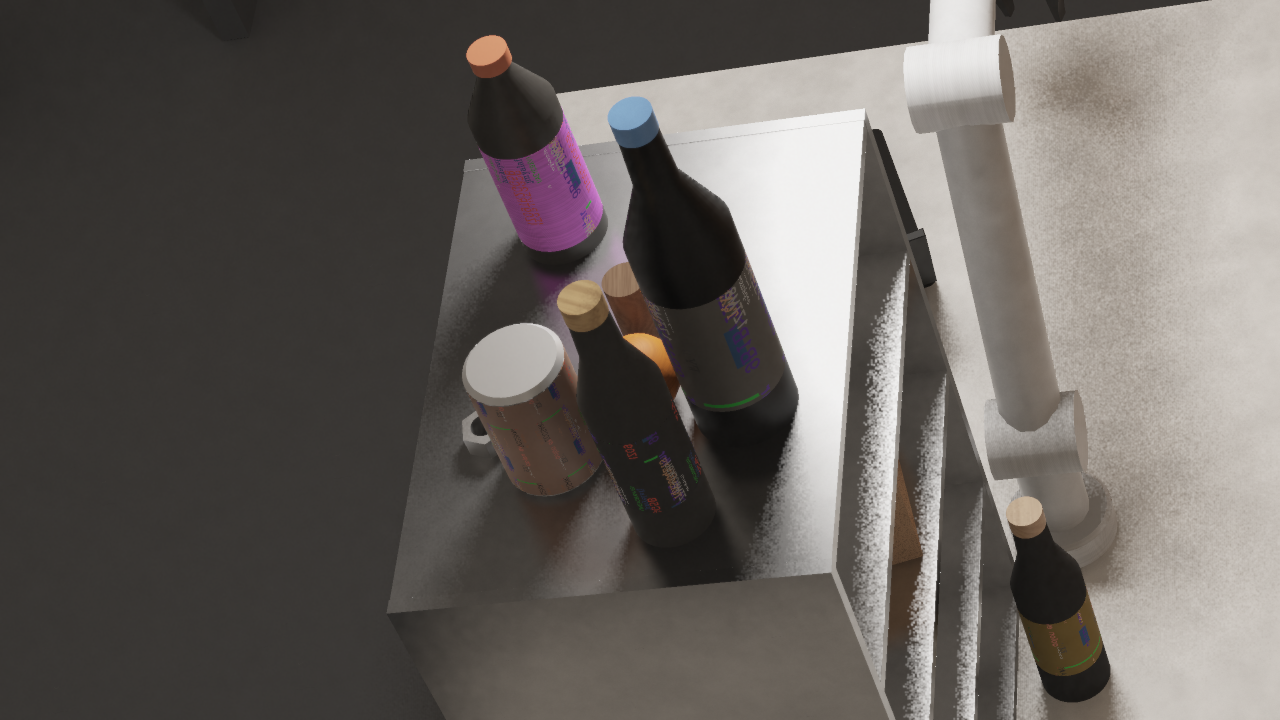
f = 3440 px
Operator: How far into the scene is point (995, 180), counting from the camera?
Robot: Around 2.80 m.
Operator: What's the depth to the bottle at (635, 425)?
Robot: Around 2.28 m.
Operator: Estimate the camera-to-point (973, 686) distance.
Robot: Around 2.78 m.
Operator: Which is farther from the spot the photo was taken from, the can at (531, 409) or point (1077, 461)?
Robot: Point (1077, 461).
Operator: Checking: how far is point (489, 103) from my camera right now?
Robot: Around 2.47 m.
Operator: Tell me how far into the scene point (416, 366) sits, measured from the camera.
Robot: Around 4.45 m.
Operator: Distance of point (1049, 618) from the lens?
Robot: Around 2.85 m.
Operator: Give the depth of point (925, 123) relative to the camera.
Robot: Around 2.77 m.
